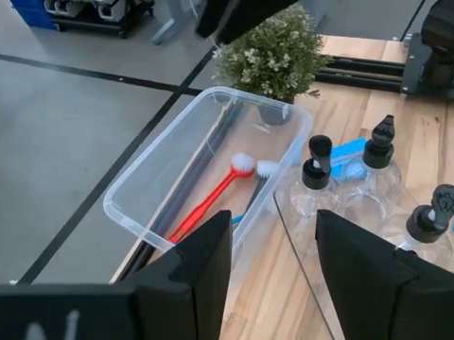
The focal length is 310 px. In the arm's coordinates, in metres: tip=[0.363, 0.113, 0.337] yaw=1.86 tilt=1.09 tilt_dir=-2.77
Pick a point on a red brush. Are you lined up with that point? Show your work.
Red brush: at (242, 161)
Going straight down, the gripper lands: below the image
Error right in the image ≈ -0.063 m
Error up in the image ≈ 0.310 m
Image right, in the arm's axes = (cos(yaw), sin(yaw)) = (cos(1.86), sin(1.86)) = (-0.285, 0.958)
Image up, in the arm's axes = (-sin(yaw), cos(yaw)) = (-0.958, -0.285)
Move = error right × image right + error up × image up = -0.063 × (-0.285, 0.958) + 0.310 × (-0.958, -0.285) = (-0.279, -0.149) m
Goal = tip + move = (0.363, 0.113) + (-0.279, -0.149) = (0.084, -0.036) m
Length of the move = √((-0.279)² + (-0.149)²) = 0.316 m
Lined up (within 0.02 m)? 0.316 ≥ 0.02, so no
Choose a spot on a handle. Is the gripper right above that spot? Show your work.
Handle: at (187, 221)
Going straight down, the gripper lands: below the image
Error right in the image ≈ -0.159 m
Error up in the image ≈ 0.219 m
Image right, in the arm's axes = (cos(yaw), sin(yaw)) = (cos(1.86), sin(1.86)) = (-0.285, 0.958)
Image up, in the arm's axes = (-sin(yaw), cos(yaw)) = (-0.958, -0.285)
Move = error right × image right + error up × image up = -0.159 × (-0.285, 0.958) + 0.219 × (-0.958, -0.285) = (-0.164, -0.215) m
Goal = tip + move = (0.363, 0.113) + (-0.164, -0.215) = (0.199, -0.102) m
Length of the move = √((-0.164)² + (-0.215)²) = 0.270 m
Lined up (within 0.02 m)? 0.270 ≥ 0.02, so no
